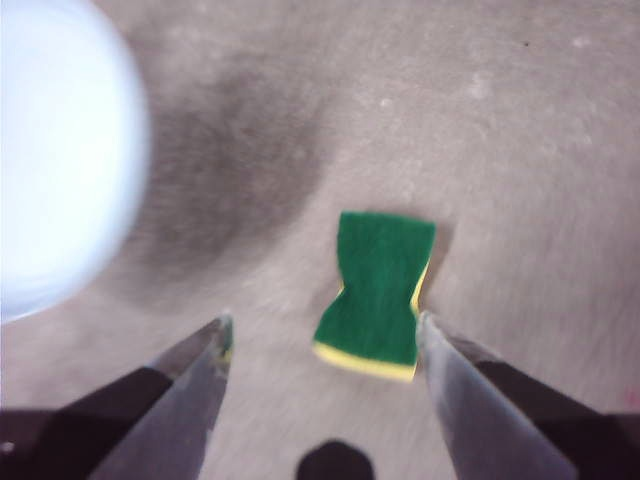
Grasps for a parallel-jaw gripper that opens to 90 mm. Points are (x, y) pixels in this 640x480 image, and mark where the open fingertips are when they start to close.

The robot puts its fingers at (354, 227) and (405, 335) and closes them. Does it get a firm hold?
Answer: No

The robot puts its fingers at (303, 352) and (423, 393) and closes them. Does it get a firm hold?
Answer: No

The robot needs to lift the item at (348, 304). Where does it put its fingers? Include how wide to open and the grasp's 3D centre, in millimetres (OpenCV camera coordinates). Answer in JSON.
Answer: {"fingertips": [[324, 286], [435, 305]], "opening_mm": 79, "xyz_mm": [35, 40, 315]}

